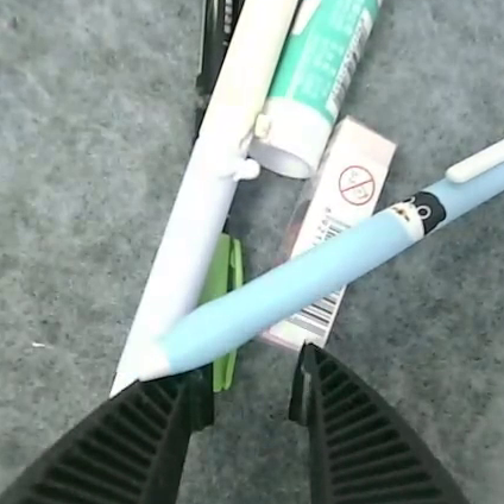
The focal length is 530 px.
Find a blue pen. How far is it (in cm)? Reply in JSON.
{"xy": [364, 247], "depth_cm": 11.9}
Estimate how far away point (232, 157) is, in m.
0.12
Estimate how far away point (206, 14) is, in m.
0.14
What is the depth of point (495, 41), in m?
0.15
